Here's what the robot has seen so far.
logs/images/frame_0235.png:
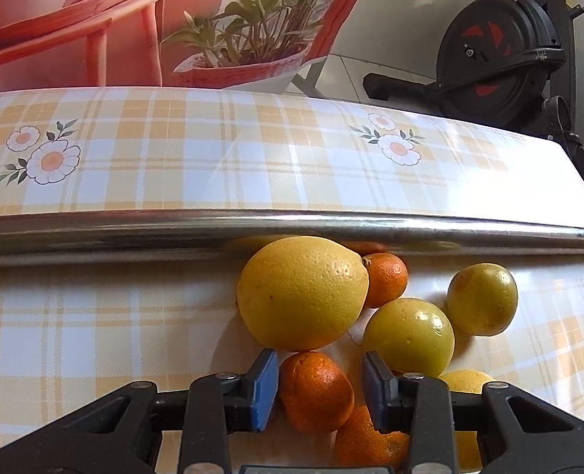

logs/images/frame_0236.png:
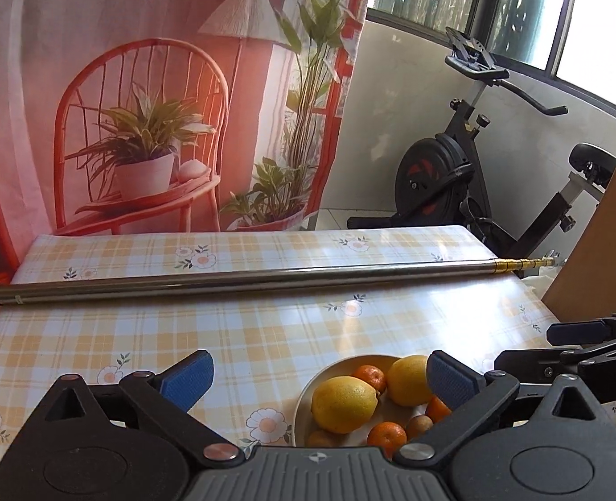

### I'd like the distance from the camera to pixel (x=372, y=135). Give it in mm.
1530mm.

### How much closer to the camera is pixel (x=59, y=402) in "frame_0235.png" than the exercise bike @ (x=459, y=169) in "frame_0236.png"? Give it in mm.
1019mm.

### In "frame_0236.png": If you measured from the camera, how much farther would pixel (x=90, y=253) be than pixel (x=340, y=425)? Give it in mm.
185mm.

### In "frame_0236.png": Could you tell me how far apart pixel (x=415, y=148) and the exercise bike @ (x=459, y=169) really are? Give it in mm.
328mm.

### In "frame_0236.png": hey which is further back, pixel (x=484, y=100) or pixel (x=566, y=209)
Pixel (x=484, y=100).

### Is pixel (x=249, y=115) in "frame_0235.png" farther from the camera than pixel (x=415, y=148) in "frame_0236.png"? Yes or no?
No.

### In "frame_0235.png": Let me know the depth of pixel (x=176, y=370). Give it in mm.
174mm.

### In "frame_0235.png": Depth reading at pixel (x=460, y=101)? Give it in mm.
1087mm.

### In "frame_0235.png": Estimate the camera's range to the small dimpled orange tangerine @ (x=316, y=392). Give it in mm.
154mm.

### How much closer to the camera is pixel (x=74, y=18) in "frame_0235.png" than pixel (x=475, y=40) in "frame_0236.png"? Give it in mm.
726mm.

